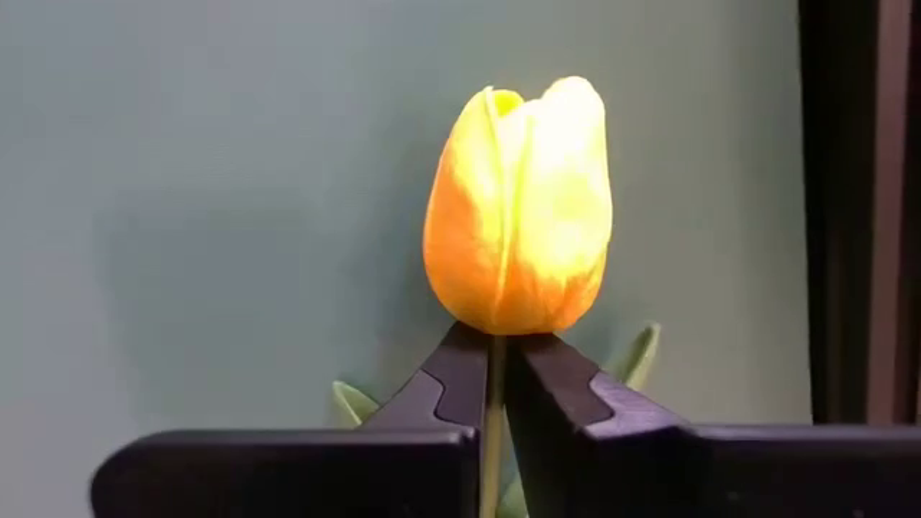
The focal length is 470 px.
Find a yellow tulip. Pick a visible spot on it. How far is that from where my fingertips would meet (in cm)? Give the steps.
Where the fingertips would meet: pixel (503, 333), depth ≈ 10.9 cm
Yellow tulip: pixel (520, 202), depth ≈ 8.3 cm
Forward = object depth - fingertip depth = 8.3 - 10.9 = -2.6 cm
Right of the fingertips ≈ 0.0 cm
Down from the fingertips ≈ -2.8 cm
Straight-line distance = √(forward² + right² + down²) = √((-2.6)² + 0.0² + (-2.8)²) = 3.8 cm
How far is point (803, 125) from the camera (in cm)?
10.8
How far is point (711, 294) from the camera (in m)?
0.118
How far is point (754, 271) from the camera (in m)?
0.118
